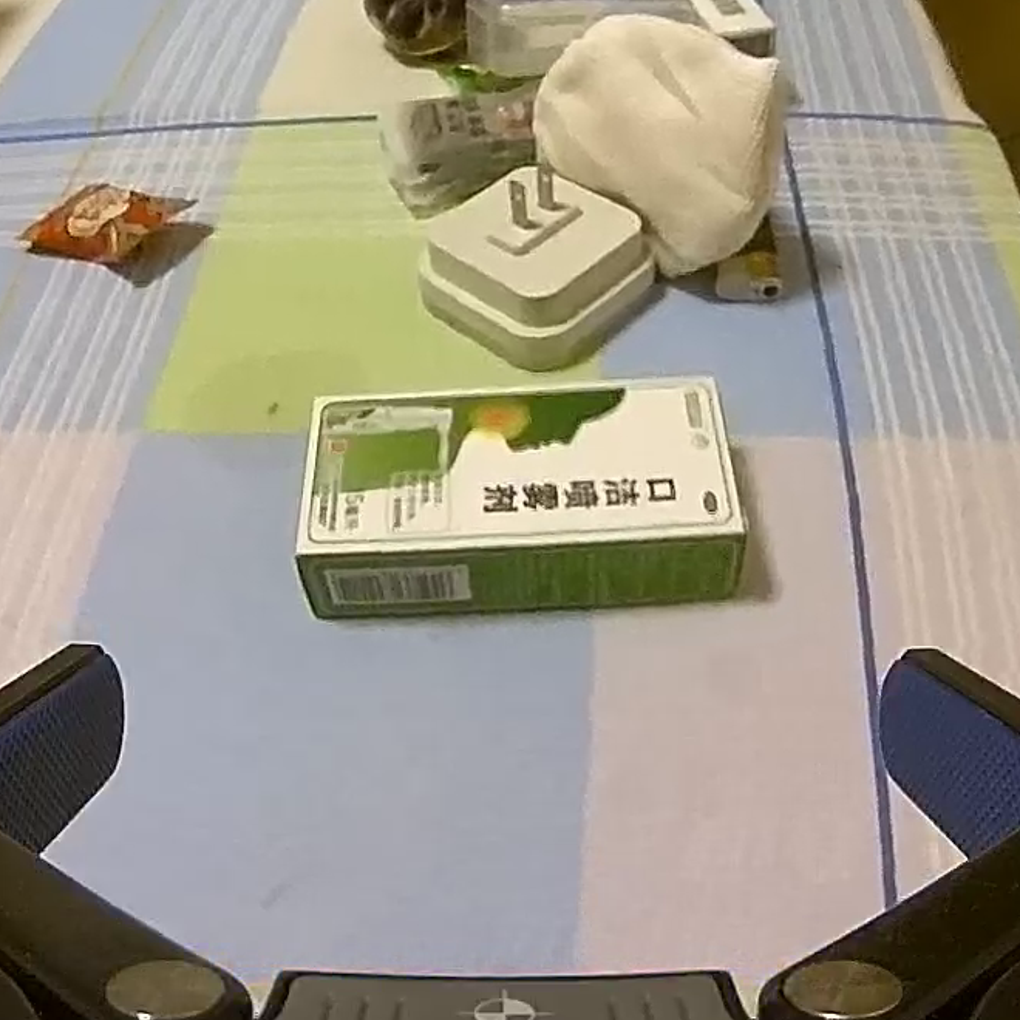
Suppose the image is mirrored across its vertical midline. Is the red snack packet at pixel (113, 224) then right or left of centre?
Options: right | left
right
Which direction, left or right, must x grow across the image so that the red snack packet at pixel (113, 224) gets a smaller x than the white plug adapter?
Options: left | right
right
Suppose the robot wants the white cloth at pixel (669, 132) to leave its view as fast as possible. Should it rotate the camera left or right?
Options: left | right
left
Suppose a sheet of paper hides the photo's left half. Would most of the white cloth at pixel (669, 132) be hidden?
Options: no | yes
no
